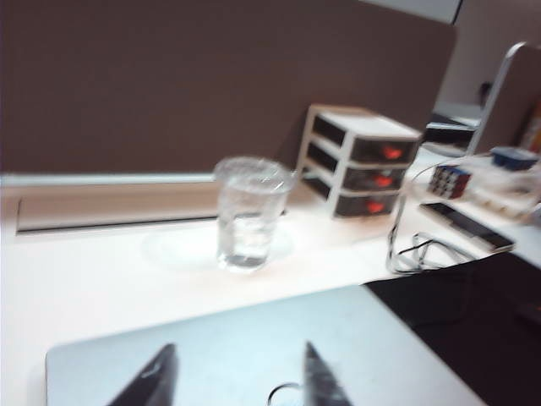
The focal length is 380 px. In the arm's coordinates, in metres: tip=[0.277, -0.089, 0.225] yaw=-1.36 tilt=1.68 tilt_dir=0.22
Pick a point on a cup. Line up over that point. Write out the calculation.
Cup: pixel (256, 183)
Where the gripper would land: below the image
Offset right in the image ≈ -0.004 m
Offset up in the image ≈ 0.320 m
Image right, in the arm's axes = (cos(yaw), sin(yaw)) = (cos(-1.36), sin(-1.36)) = (0.209, -0.978)
Image up, in the arm's axes = (-sin(yaw), cos(yaw)) = (0.978, 0.209)
Move = offset right × image right + offset up × image up = -0.004 × (0.209, -0.978) + 0.320 × (0.978, 0.209) = (0.312, 0.071) m
New position = tip + move = (0.277, -0.089) + (0.312, 0.071) = (0.589, -0.018) m
Length of the move = √(0.312² + 0.071²) = 0.320 m
Lined up before the move (within 0.02 m)? 0.320 ≥ 0.02, so no
